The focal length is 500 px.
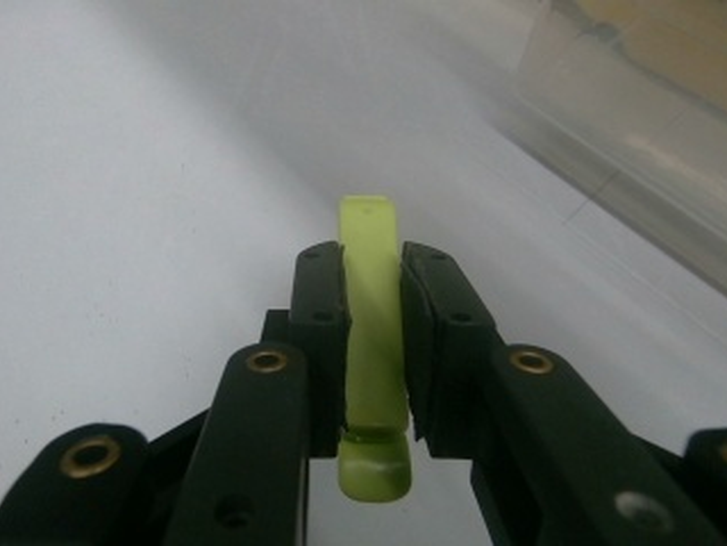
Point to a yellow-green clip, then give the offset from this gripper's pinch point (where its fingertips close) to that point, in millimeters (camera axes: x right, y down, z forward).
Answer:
[373, 342], offset (0, 6, -22)

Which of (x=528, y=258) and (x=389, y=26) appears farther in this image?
(x=389, y=26)

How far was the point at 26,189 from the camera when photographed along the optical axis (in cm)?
15.6

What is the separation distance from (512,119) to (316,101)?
0.07 meters

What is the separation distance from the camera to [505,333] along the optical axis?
143 mm

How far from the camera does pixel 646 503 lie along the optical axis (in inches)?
1.94

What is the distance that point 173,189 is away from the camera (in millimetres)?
160

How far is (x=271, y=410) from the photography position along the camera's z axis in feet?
0.20

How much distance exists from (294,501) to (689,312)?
14.5 centimetres

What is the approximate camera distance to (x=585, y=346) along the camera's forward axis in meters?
0.14

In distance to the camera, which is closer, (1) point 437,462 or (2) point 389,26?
(1) point 437,462

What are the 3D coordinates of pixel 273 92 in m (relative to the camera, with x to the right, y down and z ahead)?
(-0.034, -0.069, 0.185)

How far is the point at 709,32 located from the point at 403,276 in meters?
0.17

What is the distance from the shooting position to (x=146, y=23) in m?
0.20

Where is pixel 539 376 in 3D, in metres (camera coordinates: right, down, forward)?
(0.024, 0.014, 0.069)

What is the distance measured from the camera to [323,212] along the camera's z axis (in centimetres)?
16.0

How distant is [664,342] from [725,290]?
2.9 centimetres

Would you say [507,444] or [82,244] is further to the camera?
[82,244]
